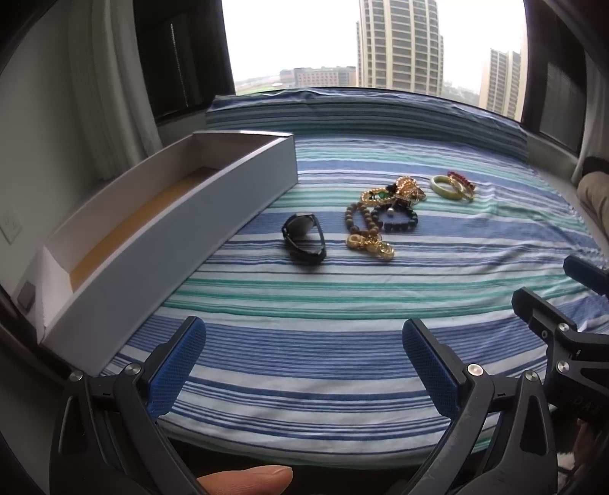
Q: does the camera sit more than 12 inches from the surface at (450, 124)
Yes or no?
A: yes
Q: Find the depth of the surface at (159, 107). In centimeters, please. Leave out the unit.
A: 72.2
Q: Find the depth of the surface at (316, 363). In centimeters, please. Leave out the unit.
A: 20.3
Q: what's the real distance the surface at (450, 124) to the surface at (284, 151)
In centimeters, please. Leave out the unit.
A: 59.4
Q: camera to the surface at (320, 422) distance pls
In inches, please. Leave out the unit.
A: 6.4
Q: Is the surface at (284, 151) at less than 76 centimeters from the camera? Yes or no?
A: yes
